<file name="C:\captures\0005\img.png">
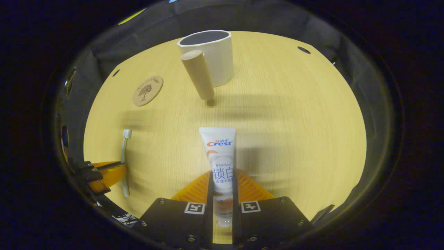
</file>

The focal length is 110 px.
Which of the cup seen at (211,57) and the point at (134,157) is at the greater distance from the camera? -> The point at (134,157)
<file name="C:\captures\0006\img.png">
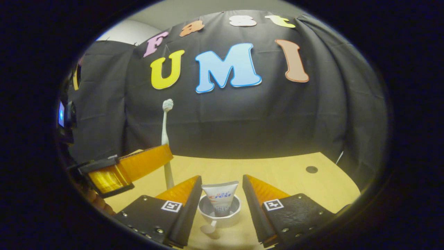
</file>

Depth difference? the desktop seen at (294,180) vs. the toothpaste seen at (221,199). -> 6.2 inches
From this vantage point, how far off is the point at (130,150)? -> 25.8 inches
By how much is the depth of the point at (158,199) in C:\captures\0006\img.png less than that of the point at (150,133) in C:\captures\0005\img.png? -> 4.1 inches
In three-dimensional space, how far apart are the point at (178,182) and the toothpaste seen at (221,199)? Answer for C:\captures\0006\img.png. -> 10.9 inches
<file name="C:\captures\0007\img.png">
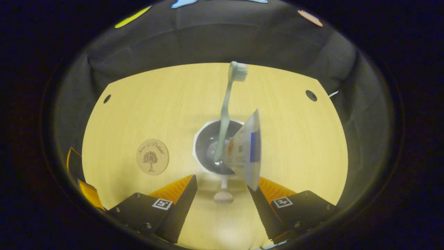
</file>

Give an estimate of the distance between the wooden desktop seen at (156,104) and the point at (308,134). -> 16.7 inches
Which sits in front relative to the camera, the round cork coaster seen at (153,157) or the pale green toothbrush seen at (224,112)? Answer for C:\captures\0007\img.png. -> The pale green toothbrush
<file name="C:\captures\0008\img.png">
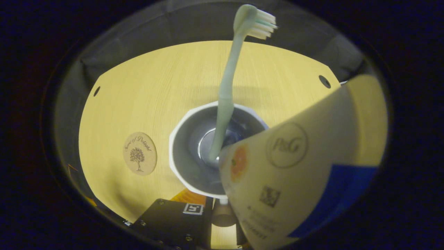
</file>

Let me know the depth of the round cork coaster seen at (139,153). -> 6.2 inches
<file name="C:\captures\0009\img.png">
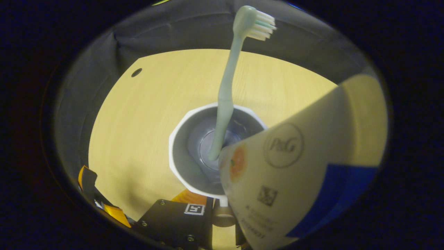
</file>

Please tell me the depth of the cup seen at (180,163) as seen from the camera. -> 3.0 inches
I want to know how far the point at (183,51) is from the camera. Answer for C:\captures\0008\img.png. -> 9.0 inches
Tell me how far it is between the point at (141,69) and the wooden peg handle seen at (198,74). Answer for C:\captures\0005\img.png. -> 12.8 inches
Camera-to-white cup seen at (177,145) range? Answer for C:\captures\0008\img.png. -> 3.1 inches
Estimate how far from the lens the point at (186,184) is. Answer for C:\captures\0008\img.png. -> 2.5 inches
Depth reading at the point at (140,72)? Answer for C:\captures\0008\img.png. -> 8.3 inches
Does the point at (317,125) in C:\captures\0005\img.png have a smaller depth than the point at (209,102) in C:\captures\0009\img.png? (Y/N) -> Y
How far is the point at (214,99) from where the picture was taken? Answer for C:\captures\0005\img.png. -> 7.0 inches
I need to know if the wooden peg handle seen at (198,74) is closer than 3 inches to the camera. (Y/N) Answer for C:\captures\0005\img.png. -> N
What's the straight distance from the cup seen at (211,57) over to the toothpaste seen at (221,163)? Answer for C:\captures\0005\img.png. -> 5.9 inches
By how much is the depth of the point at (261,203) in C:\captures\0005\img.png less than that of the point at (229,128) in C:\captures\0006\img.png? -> 19.5 inches
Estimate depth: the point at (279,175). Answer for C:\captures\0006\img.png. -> 12.8 inches
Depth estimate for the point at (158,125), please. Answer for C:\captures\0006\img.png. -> 25.8 inches
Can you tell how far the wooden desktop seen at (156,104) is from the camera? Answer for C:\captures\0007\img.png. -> 10.5 inches
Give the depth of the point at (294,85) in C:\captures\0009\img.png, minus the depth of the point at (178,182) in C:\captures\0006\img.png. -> -2.9 inches
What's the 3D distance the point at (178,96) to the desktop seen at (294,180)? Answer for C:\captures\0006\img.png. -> 28.8 inches
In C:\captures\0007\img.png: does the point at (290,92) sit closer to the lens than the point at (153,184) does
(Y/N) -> N
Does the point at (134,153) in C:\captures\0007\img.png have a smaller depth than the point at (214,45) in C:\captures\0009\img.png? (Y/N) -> Y
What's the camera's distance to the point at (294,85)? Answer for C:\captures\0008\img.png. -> 7.7 inches
